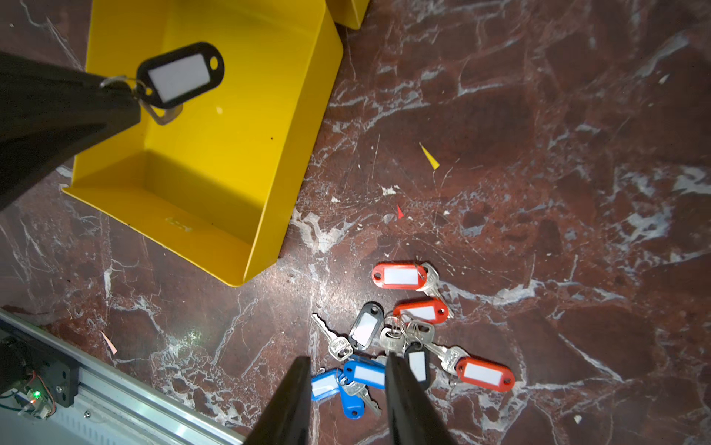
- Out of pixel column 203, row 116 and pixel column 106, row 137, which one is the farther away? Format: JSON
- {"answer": "pixel column 203, row 116"}
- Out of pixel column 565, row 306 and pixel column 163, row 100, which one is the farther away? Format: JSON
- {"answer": "pixel column 565, row 306"}
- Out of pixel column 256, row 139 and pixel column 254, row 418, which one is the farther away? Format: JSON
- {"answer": "pixel column 254, row 418"}
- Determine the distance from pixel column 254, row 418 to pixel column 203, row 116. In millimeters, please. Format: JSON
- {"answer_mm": 319}
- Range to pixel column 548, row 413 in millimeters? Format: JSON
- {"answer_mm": 219}
